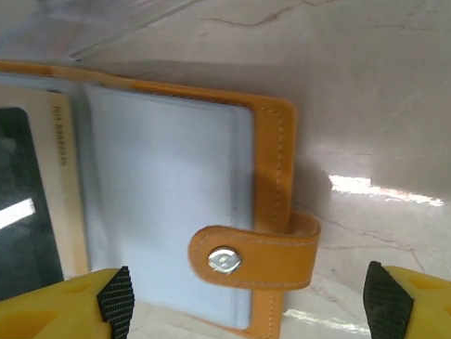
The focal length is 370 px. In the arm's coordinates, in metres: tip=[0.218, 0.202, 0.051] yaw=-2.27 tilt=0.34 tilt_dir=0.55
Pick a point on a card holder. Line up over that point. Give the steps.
Card holder: at (277, 252)
Spot straight below the gripper: (266, 248)
Offset right in the picture ≈ 0.003 m
Offset up in the picture ≈ -0.001 m
Picture right, in the arm's axes = (cos(yaw), sin(yaw)) = (cos(-2.27), sin(-2.27)) = (-0.644, -0.765)
Picture up, in the arm's axes = (-sin(yaw), cos(yaw)) = (0.765, -0.644)
Move = offset right × picture right + offset up × picture up = 0.003 × (-0.644, -0.765) + (-0.001) × (0.765, -0.644) = (-0.003, -0.002) m
Goal = tip + move = (0.218, 0.202) + (-0.003, -0.002) = (0.215, 0.200) m
Distance to move = √((-0.003)² + (-0.002)²) = 0.004 m
Lined up before the move (within 0.02 m)? 0.004 < 0.02, so yes
